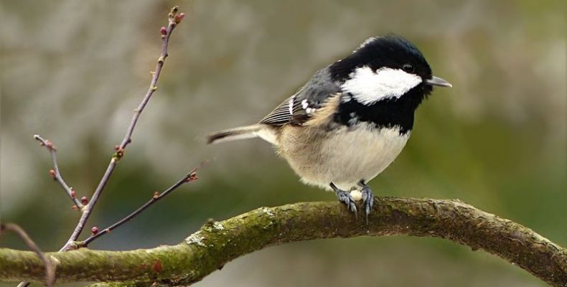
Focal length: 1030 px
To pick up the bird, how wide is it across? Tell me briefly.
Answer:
I'd estimate 4.8 centimetres.
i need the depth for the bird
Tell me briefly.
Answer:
Estimated at 41.3 centimetres.
